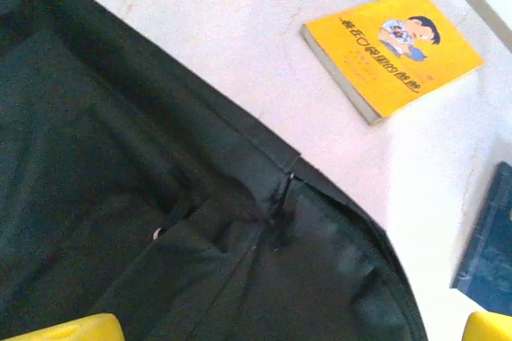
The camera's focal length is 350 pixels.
Relative to the bag @ (157, 210), is steering to the left a move away from or toward it?
A: away from
B: toward
=> B
On which side should I place a label so it stays clear of the book @ (390, 50), left or right?
A: right
B: left
=> B
With 12 o'clock as straight ahead, which is closer to the direction of the book @ (390, 50) for a viewer at the camera looking where it looks: 3 o'clock or 9 o'clock?
A: 9 o'clock
B: 3 o'clock
=> B
